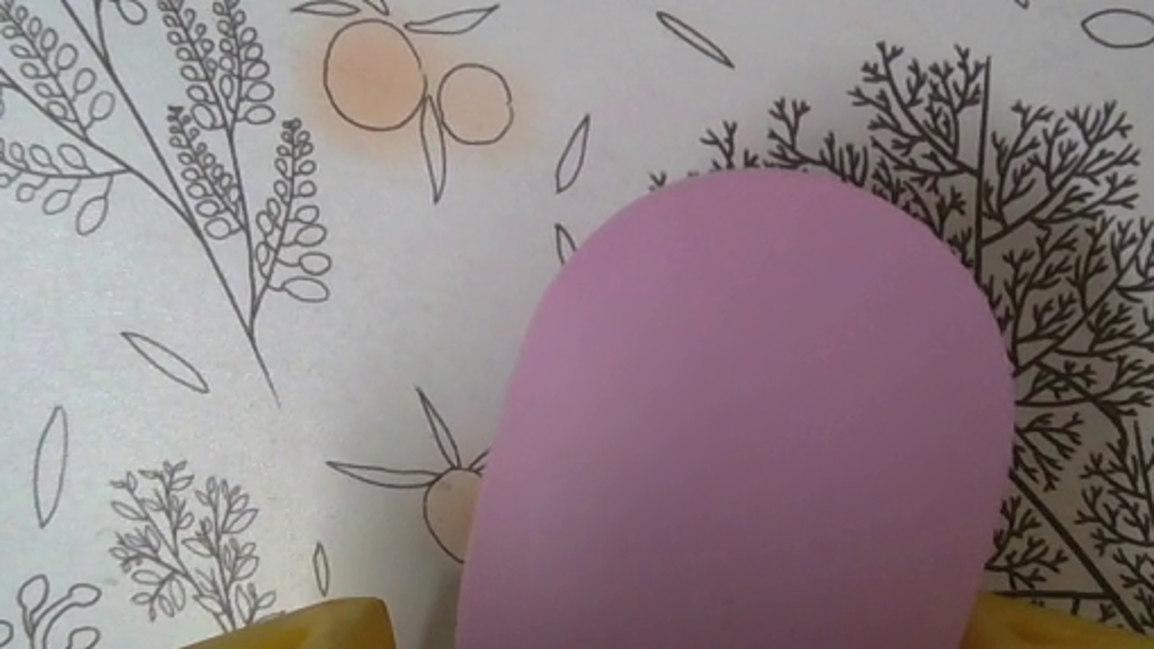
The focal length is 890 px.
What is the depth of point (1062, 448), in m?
0.092
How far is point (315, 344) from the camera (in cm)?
9.5
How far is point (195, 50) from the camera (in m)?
0.092
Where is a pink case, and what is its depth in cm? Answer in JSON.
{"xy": [734, 505], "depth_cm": 6.9}
